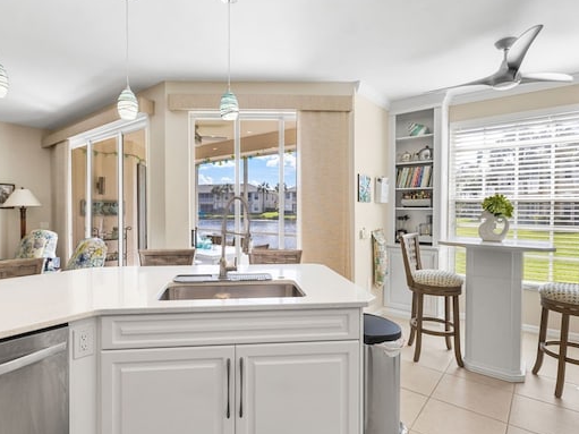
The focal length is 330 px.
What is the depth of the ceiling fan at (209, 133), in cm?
374.4
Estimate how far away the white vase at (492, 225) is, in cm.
268.2
